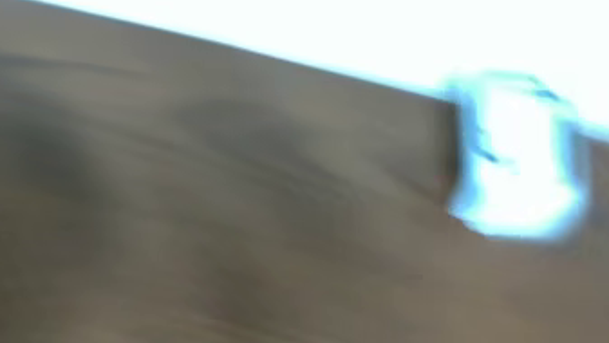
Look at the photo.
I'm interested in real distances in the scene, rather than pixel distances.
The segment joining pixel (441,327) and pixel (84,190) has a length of 31.2 centimetres.
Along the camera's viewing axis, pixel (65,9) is 57.5 centimetres out.
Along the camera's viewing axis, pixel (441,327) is 47.7 centimetres out.
